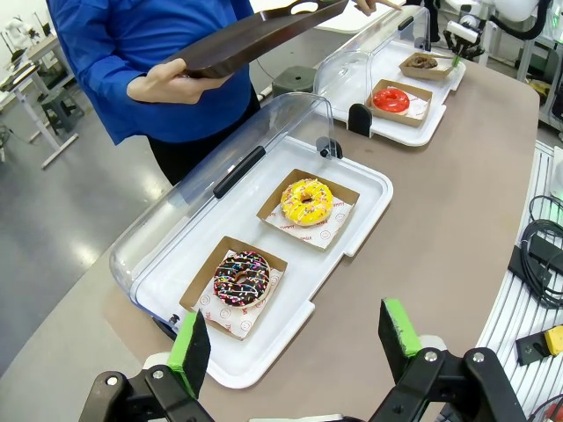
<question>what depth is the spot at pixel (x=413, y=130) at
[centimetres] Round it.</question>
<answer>The spot at pixel (x=413, y=130) sits about 65 centimetres away.</answer>
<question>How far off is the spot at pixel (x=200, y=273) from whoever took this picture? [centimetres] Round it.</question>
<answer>It's 52 centimetres away.</answer>
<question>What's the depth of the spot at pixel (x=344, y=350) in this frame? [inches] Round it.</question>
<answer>It's about 17 inches away.</answer>
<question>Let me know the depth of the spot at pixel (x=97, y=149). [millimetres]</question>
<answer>Estimated at 2425 millimetres.</answer>
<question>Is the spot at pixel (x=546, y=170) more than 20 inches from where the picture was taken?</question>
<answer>yes</answer>
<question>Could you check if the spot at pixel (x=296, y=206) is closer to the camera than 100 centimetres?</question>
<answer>yes</answer>
